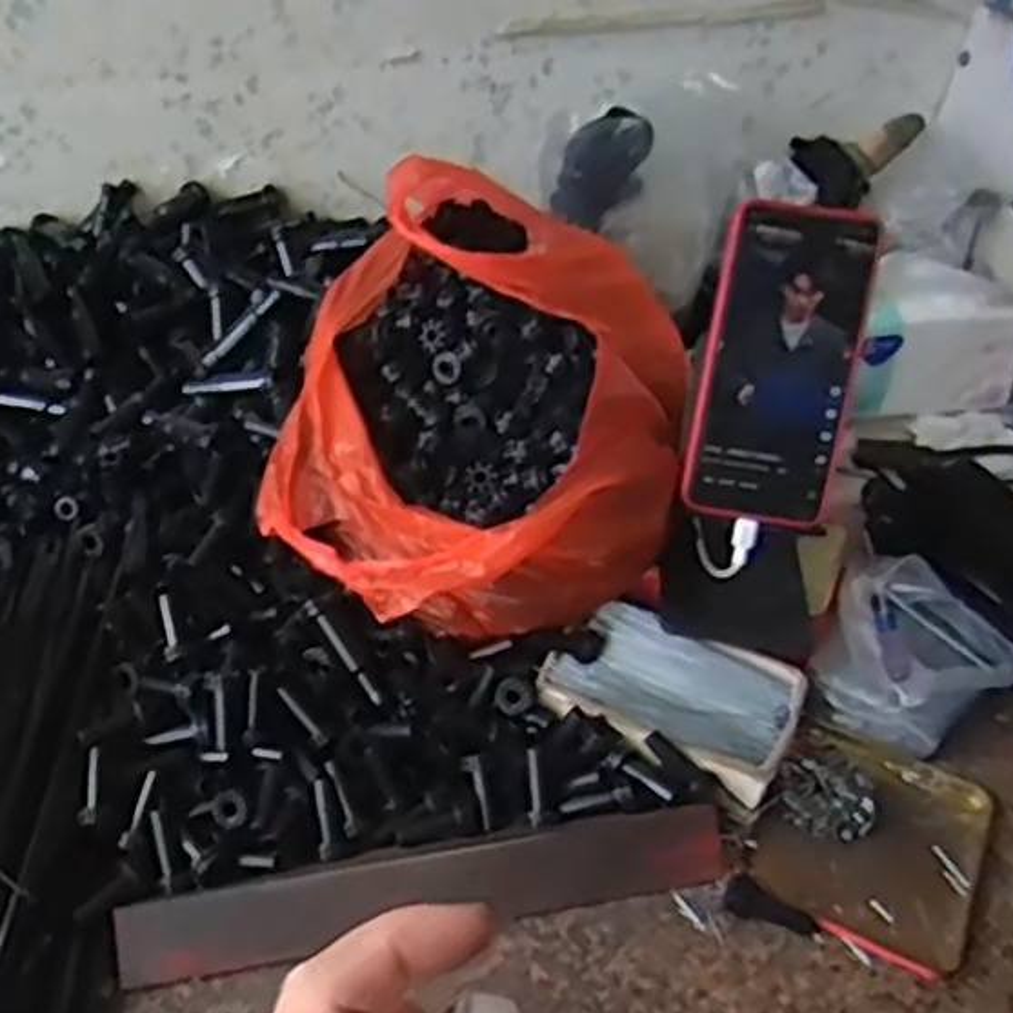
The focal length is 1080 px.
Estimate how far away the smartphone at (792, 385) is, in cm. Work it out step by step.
Opposite edges: (808, 205), (746, 519)
Actual size across the view ≈ 16.8 cm
Apparent size = √((808 − 746)² + (519 − 205)²) = 320 px
Distance from the camera = focal length × actual size / apparent size = 1080 × 16.8 / 320 = 56.7 cm
